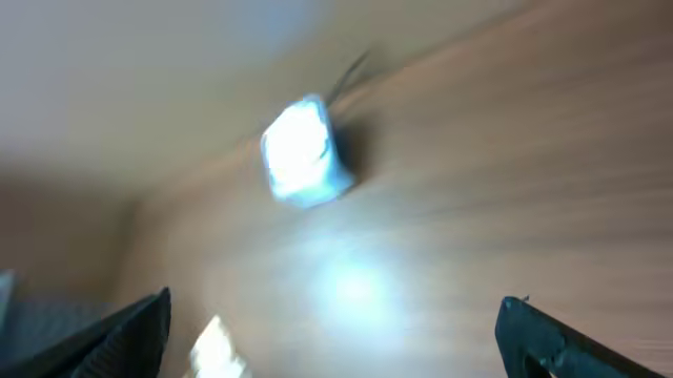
Input: Which is the closer of the two, the point at column 475, row 234 or the point at column 556, row 299? Reply in plain English.
Output: Looks like the point at column 556, row 299.
Input: Quick check: how far is the point at column 629, row 145 from the point at column 645, row 151? Reply in plain English.
Output: About 0.013 m, straight-line.
Input: Nearer to camera: the point at column 559, row 100, or the point at column 645, row 151? Reply in plain English.
Output: That's the point at column 645, row 151.
Input: Seen from the camera, which is farther off, the point at column 629, row 145 or the point at column 191, row 281? Reply in plain English.
Output: I'd go with the point at column 191, row 281.
Input: Estimate depth: the point at column 614, row 263. Reply in plain English.
Output: About 0.294 m from the camera.
